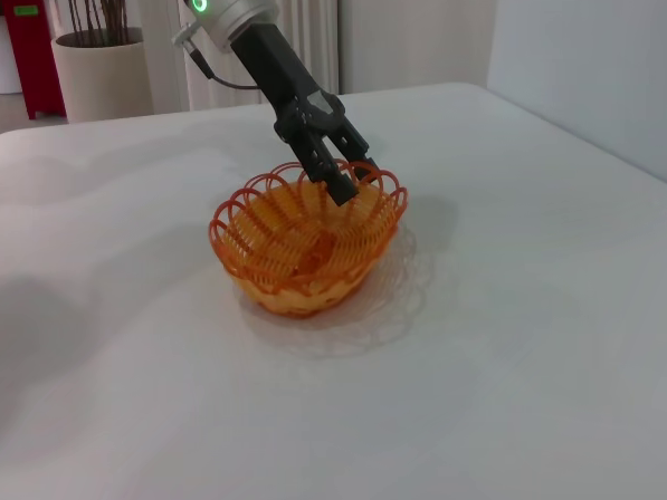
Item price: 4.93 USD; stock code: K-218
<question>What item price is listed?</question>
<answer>4.93 USD</answer>
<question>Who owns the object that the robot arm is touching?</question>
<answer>Can't tell from the photo</answer>
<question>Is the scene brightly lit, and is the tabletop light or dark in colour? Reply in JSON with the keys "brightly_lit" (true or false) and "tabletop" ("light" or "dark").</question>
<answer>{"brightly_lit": true, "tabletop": "light"}</answer>
<question>Tell me how far into the scene pixel (516, 410) sits, measured from the camera. (Unit: cm) A rough figure will do. Answer in a sentence.</question>
<answer>It's about 36 cm away.</answer>
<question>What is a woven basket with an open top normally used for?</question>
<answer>Holding or serving items</answer>
<question>Which is farther away in this picture, pixel (421, 70) or pixel (524, 173)? Answer in a sentence.</question>
<answer>It's pixel (421, 70).</answer>
<question>Is it the case that the plant pot @ (95, 76) is closer to the camera than the basket @ (298, 250)? Reply YES or NO.</question>
<answer>NO.</answer>
<question>From where this photo was taken, how far away is pixel (143, 429), in cm? A rough figure will do. Answer in a sentence.</question>
<answer>I'd say 35 cm.</answer>
